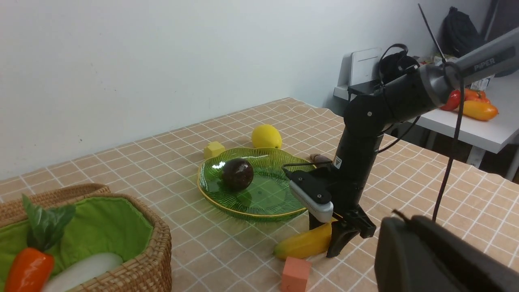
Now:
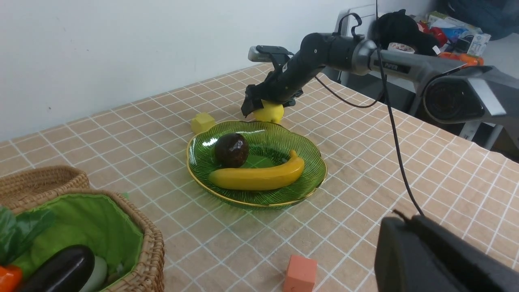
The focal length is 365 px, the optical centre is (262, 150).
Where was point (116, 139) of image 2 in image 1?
[137, 166]
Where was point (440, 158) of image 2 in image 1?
[438, 179]
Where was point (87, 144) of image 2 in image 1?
[112, 170]
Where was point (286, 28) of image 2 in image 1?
[293, 69]
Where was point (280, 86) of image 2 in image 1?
moved
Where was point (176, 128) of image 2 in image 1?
[191, 156]
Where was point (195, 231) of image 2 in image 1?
[203, 240]
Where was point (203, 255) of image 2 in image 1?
[209, 259]
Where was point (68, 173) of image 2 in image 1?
[94, 188]
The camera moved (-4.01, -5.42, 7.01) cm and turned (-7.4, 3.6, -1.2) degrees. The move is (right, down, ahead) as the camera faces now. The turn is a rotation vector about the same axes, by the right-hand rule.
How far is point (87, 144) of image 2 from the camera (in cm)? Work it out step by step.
In image 1: (112, 170)
Lens distortion: small
With the camera's turn undone = (112, 170) rotated by (7.4, -3.6, 1.2) degrees = (84, 119)
Shift in y = 119 − 144 = -25 px
Pixels from centre = 119 − 150 = -31 px
Depth = (focal length × move down − pixels from centre × move ahead) ÷ shift = (365 × (-5.42) − (-31) × 7.01) ÷ (-25) = (-1978.3 − (-217.31)) ÷ (-25) = -1760.99 ÷ (-25) = 70.4 cm
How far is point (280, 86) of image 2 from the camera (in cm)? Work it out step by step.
In image 1: it moved, so can't triangulate
Depth ≈ 71.0 cm
